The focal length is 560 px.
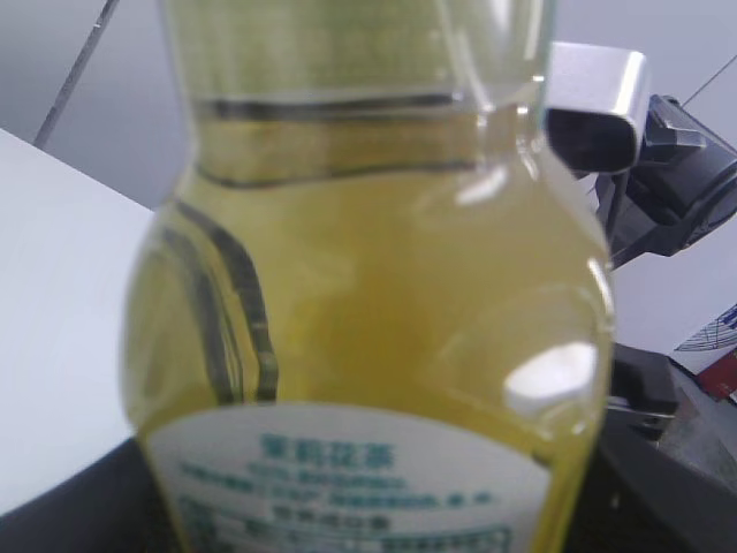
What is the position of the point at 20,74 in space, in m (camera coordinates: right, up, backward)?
(-0.438, 0.230, -0.718)

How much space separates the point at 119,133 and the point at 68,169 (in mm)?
152

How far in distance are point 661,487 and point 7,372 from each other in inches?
18.86

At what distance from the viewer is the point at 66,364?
472 mm

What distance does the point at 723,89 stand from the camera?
78.6cm

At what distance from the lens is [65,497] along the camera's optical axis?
0.242 feet

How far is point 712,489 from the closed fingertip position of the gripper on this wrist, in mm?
63

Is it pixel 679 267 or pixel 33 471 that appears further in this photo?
pixel 679 267

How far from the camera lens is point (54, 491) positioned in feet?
0.240

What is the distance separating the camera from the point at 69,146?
2.544ft

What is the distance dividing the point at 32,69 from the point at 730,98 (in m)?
0.928

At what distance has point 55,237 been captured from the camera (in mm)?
560

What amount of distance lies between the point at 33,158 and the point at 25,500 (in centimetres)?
38.5

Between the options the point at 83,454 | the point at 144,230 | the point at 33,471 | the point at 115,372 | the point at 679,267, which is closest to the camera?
the point at 33,471

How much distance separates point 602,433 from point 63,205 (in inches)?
24.72

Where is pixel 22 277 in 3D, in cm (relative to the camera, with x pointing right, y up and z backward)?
(-30.4, -1.7, -50.3)

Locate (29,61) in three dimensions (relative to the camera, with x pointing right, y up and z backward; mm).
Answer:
(-422, 243, -711)

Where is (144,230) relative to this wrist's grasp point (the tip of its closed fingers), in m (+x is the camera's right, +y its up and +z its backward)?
(-0.262, 0.062, -0.539)

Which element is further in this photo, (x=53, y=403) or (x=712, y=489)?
(x=53, y=403)

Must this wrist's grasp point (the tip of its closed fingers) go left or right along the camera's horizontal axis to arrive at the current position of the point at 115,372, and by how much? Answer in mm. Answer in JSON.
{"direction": "left", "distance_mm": 223}

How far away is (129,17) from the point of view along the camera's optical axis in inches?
27.19

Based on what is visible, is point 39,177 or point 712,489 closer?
point 712,489

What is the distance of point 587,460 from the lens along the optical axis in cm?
8.7

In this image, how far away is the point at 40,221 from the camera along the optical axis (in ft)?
1.846

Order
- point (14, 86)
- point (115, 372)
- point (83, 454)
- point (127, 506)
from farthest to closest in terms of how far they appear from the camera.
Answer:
point (14, 86)
point (115, 372)
point (83, 454)
point (127, 506)

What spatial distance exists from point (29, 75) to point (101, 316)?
38.5cm

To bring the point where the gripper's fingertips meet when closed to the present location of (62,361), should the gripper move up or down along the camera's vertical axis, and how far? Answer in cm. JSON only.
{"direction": "down", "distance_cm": 5.4}
